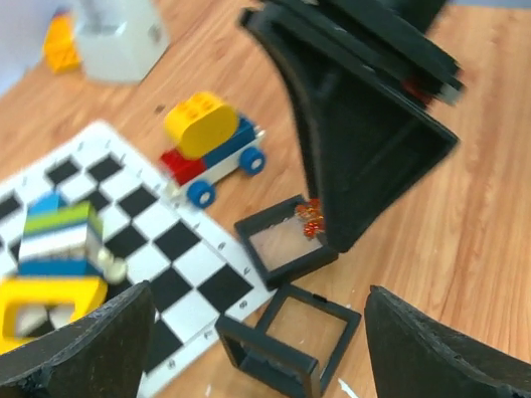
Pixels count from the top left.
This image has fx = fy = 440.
Left of the end effector or right of it, where's the yellow block at 200,124? Answer: Left.
How far past the fingertips, in the pointing direction, is the yellow block at 200,124? Roughly is fine. Answer: 24 cm.
